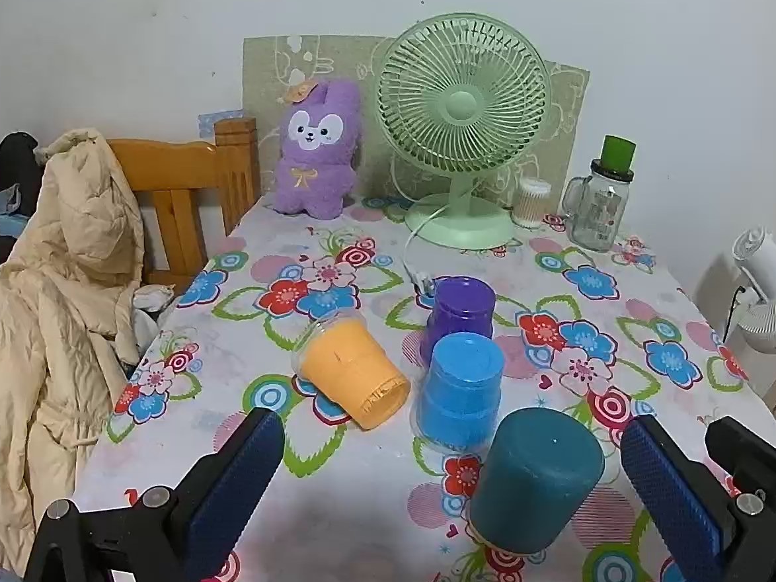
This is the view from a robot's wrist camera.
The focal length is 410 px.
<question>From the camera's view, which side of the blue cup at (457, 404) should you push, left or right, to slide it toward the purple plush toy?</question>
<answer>Right.</answer>
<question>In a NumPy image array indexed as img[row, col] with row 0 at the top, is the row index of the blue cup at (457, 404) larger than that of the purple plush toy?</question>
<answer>Yes.</answer>
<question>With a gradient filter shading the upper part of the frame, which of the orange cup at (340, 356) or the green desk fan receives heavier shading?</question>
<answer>The green desk fan.</answer>
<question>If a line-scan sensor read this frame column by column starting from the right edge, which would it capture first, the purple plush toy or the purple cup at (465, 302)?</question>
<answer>The purple cup.</answer>
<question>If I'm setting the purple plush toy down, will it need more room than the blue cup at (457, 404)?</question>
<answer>Yes.</answer>
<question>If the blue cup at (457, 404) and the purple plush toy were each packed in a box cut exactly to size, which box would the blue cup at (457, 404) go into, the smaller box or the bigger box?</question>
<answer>The smaller box.</answer>
